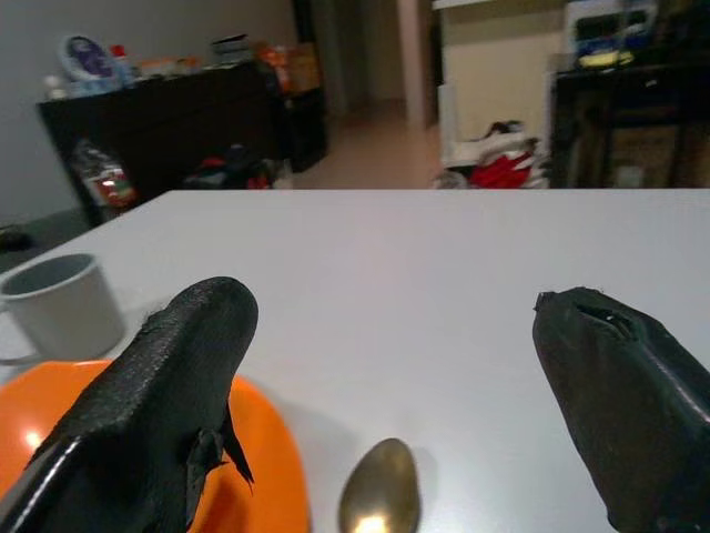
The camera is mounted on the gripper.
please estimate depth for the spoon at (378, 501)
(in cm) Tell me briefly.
Somewhere near 23.4cm.
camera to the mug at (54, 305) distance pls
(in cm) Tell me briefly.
About 37.0cm.
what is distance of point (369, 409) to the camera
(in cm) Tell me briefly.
Roughly 31.2cm from the viewpoint.
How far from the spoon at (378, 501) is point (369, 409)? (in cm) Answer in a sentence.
I'd say 8.1cm.
